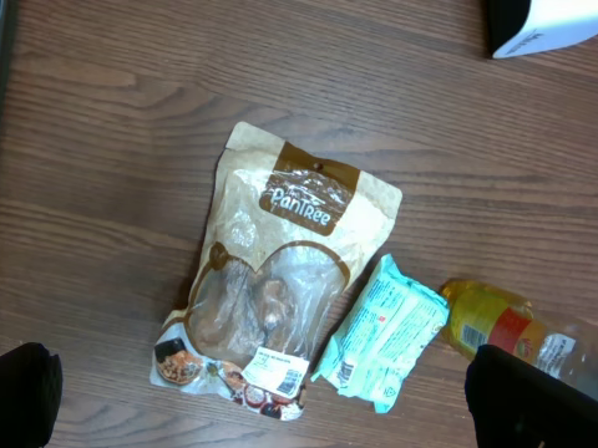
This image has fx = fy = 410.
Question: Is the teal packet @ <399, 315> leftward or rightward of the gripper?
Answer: right

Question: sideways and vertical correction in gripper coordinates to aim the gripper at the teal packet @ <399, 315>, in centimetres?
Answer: 12.4 centimetres to the right / 14.2 centimetres down

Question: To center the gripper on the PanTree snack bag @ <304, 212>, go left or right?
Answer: right

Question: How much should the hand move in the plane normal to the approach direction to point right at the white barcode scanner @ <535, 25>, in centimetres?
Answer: 20.9 centimetres to the right / 7.5 centimetres up

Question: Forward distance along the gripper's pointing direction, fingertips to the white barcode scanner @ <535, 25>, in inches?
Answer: 10.1 inches

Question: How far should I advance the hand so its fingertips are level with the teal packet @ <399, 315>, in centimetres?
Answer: 19.7 centimetres

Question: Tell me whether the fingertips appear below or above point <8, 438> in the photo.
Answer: above

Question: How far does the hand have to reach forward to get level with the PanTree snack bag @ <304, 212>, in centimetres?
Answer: 23.2 centimetres

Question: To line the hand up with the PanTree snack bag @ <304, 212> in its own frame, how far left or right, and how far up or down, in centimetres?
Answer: 4.4 centimetres to the right / 6.4 centimetres down

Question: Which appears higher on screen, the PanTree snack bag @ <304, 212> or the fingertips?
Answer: the PanTree snack bag @ <304, 212>

